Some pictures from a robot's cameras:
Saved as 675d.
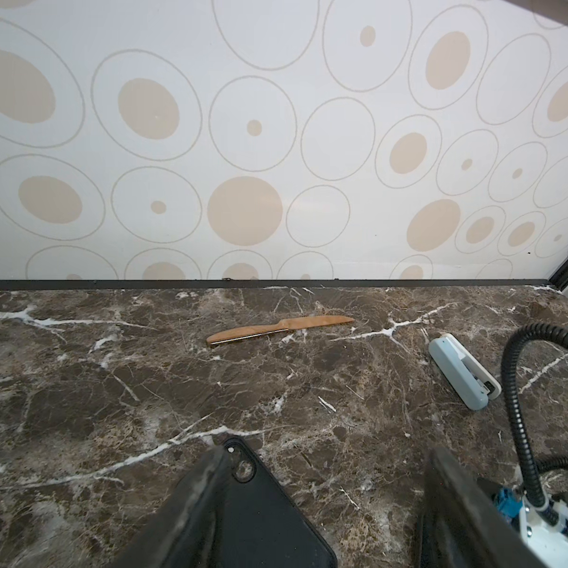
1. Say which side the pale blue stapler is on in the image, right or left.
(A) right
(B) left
A
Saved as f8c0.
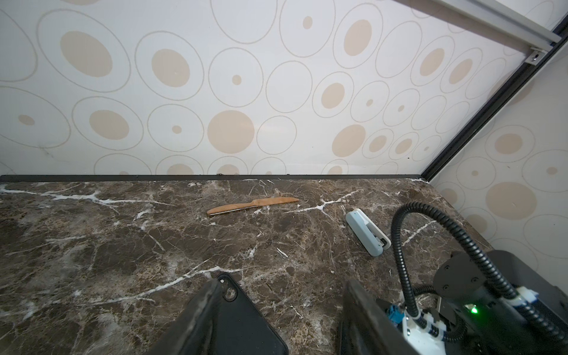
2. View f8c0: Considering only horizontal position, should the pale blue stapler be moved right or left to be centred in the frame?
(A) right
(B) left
B
